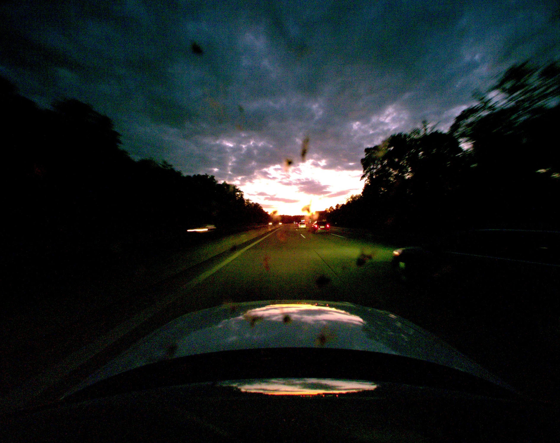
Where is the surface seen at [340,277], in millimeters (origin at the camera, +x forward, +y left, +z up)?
(5803, -1560, -1574)

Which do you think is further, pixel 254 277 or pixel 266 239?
pixel 266 239

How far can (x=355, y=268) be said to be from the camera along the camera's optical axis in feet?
22.4

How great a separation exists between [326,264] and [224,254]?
17.0 ft

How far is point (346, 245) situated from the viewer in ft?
43.8

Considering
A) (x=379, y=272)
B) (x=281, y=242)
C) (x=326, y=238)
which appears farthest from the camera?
(x=326, y=238)

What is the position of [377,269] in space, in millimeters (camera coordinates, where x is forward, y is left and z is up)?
(6671, -2978, -1551)

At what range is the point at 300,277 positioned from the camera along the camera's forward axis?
584 cm

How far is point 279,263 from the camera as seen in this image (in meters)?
7.86

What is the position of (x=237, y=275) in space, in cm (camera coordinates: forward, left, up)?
(623, 139, -160)

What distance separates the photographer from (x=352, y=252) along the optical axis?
34.6 feet

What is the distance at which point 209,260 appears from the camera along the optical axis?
28.2ft

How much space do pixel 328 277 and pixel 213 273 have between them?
3.46 metres

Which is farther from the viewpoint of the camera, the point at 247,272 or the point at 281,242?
the point at 281,242

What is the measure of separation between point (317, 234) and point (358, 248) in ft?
41.9

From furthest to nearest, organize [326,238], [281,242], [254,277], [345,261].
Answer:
[326,238], [281,242], [345,261], [254,277]

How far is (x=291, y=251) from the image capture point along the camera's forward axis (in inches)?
434

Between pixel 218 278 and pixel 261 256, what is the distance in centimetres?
384

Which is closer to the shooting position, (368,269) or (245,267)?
(368,269)

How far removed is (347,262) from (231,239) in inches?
306

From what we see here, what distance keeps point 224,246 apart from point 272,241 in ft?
19.5

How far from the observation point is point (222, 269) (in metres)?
7.02

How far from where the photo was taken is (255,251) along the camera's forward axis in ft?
37.8
